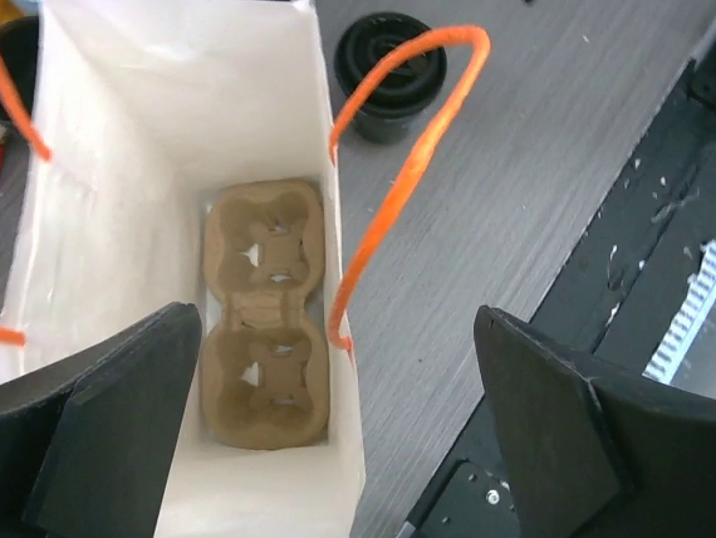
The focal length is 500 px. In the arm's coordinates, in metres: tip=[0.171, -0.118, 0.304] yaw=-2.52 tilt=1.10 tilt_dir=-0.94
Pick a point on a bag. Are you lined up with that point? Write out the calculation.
Bag: pixel (173, 99)
Spot straight below the gripper: (346, 349)
Gap right in the picture ≈ -0.091 m
Gap up in the picture ≈ 0.127 m
Picture right, in the arm's axes = (cos(yaw), sin(yaw)) = (cos(-2.52), sin(-2.52)) = (-0.813, -0.582)
Picture up, in the arm's axes = (-sin(yaw), cos(yaw)) = (0.582, -0.813)
Move = gap right · picture right + gap up · picture up = -0.091 · (-0.813, -0.582) + 0.127 · (0.582, -0.813) = (0.148, -0.050) m
Target = tip + move = (0.171, -0.118) + (0.148, -0.050) = (0.319, -0.168) m
Length of the move = √(0.148² + (-0.050)²) = 0.156 m
Lined up (within 0.02 m)? 0.156 ≥ 0.02, so no
